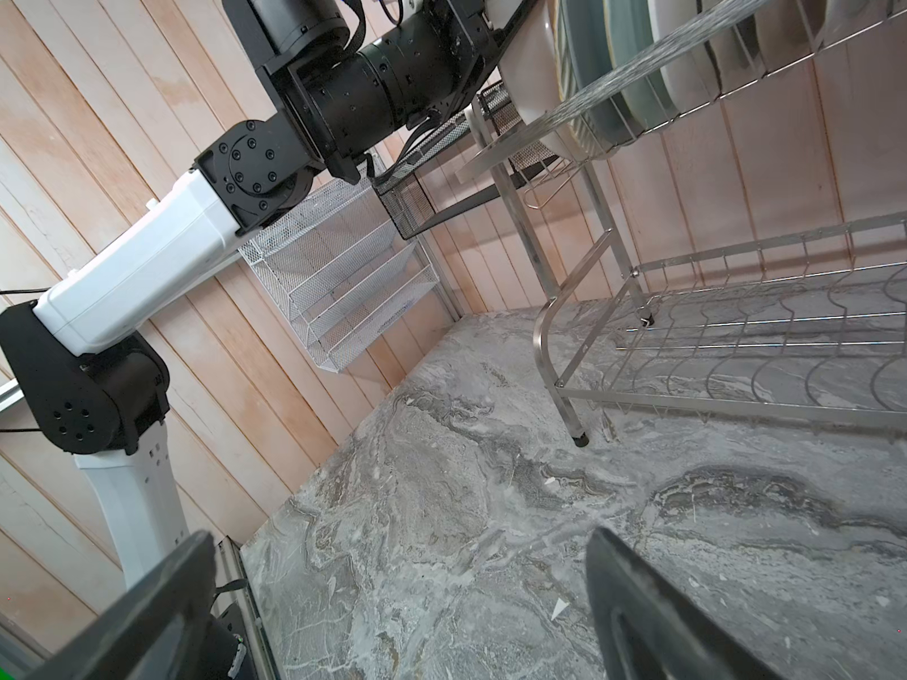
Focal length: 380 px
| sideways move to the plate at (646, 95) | right by 0.168 m |
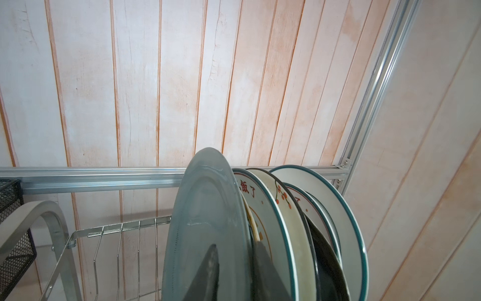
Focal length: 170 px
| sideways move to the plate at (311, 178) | right by 0.095 m |
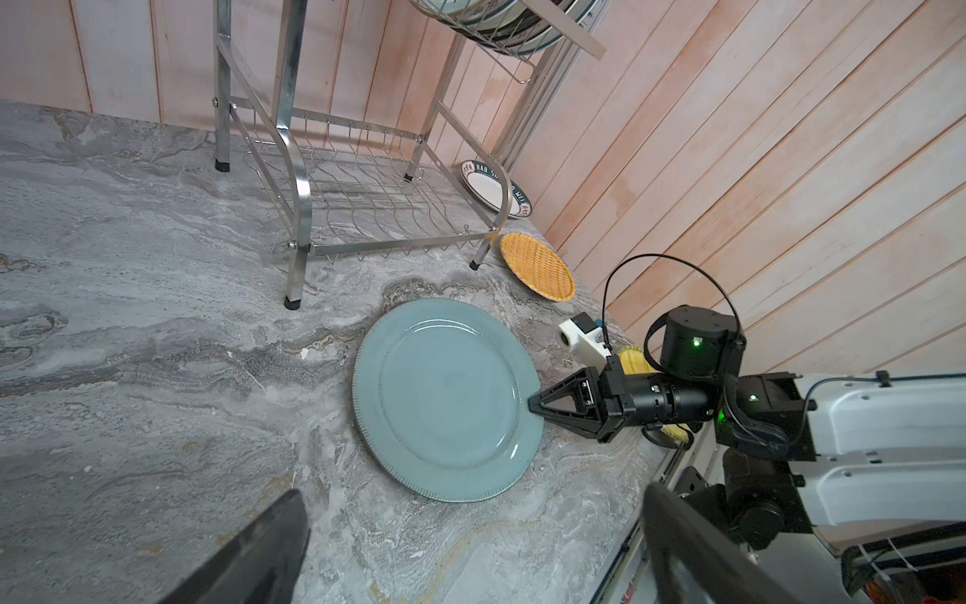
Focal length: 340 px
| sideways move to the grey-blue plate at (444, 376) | left by 0.036 m |
